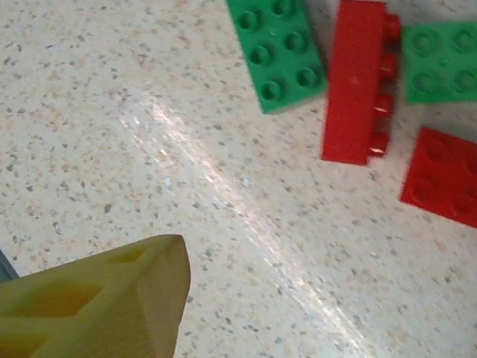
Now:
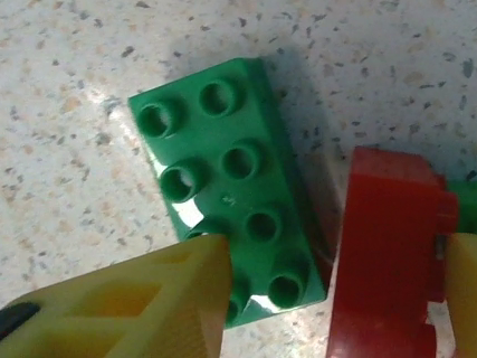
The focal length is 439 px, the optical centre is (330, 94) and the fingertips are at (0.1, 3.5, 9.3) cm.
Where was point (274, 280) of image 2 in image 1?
[298, 70]
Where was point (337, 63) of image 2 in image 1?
out of view
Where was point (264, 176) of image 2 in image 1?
[293, 16]
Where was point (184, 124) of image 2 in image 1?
out of view
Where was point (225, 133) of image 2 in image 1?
out of view
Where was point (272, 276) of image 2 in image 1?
[297, 68]
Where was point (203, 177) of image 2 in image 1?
[259, 21]
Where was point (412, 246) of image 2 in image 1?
[373, 38]
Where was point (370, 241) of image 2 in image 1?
[349, 36]
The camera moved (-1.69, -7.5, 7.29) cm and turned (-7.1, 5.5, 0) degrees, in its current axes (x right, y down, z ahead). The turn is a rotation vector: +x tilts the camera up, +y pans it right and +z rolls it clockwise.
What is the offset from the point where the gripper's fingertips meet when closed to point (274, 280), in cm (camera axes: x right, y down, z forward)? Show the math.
Same point in image 1: (298, 70)
Lens distortion: small
Corrected for the turn = (298, 70) rotated by (7.1, -5.5, 0) degrees = (254, 14)
Disparity in y = 14 - 280 = -266 px
Pixels from centre = 14 - 94 = -80 px
Depth = (focal length · move down - pixels from centre · move ahead) / disparity = (439 · (-7.5) - (-80) · 7.29) / (-266) = (-3292.5 - (-583.2)) / (-266) = -2709.3 / (-266) = 10.2 cm
Right of the camera = (x - centre x) · depth / focal length = (274 - 330) · 10.2 / 439 = -1.3 cm
Down from the camera = (y - centre y) · depth / focal length = (280 - 94) · 10.2 / 439 = 4.3 cm
Offset = (right, down, depth) - fingertips = (-1.3, 4.3, 10.2) - (0.1, 3.5, 9.3) = (-1.4, 0.8, 0.9) cm
Would closing now pinch that exact spot? maybe
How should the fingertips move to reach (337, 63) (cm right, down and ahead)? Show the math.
Same point in image 1: out of view, so can't triangulate
Depth by eye ≈ 12.1 cm
Right of the camera = (x - centre x) · depth / focal length = (337 - 330) · 12.1 / 439 = 0.2 cm
Down from the camera = (y - centre y) · depth / focal length = (63 - 94) · 12.1 / 439 = -0.9 cm
Offset = (right, down, depth) - fingertips = (0.2, -0.9, 12.1) - (0.1, 3.5, 9.3) = (0.1, -4.4, 2.8) cm
Would closing now pinch that exact spot? no
